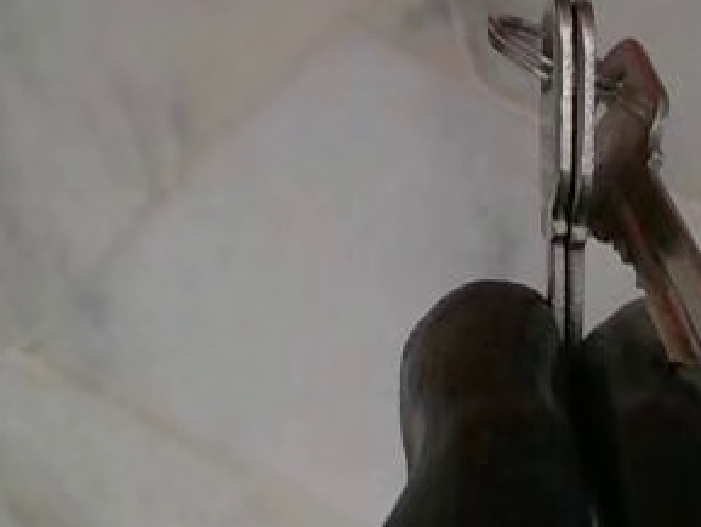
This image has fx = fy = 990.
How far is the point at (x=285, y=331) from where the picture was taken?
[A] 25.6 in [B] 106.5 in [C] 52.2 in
A
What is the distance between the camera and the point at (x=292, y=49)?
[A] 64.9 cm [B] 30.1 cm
A
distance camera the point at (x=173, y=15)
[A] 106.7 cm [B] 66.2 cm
B
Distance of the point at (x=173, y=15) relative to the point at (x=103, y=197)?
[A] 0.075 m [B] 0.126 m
B
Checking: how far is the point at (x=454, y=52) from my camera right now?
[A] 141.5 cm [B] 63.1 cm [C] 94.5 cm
B
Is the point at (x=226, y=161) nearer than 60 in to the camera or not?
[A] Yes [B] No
A
